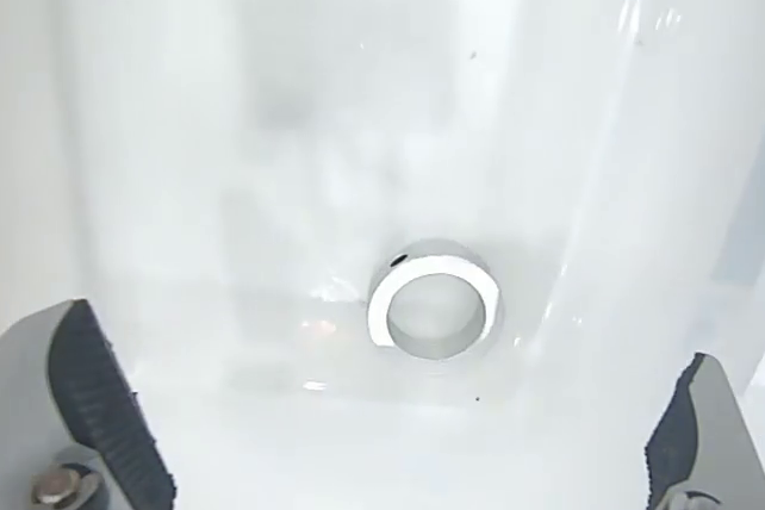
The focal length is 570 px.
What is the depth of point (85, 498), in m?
0.08
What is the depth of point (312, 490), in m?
0.26
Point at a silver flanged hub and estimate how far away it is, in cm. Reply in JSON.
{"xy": [434, 305], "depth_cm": 20.9}
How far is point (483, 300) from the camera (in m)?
0.20
